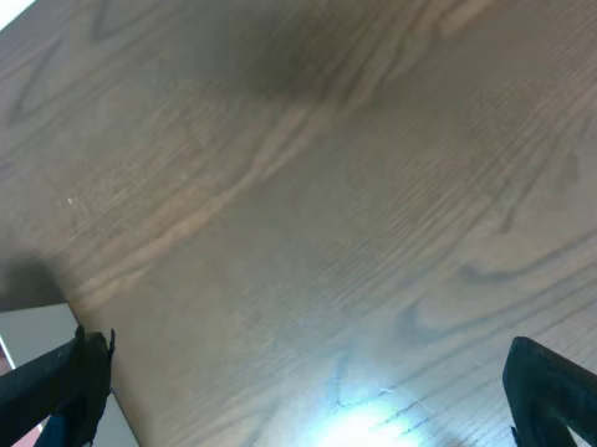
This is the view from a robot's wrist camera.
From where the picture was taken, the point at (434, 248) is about 14.5 inches away.
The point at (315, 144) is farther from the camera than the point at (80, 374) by 12.3 inches.
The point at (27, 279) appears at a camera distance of 17.4 inches.
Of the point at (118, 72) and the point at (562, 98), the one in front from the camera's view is the point at (562, 98).
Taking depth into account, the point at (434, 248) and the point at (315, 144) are 5.9 inches apart.
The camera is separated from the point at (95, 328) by 16.6 inches.
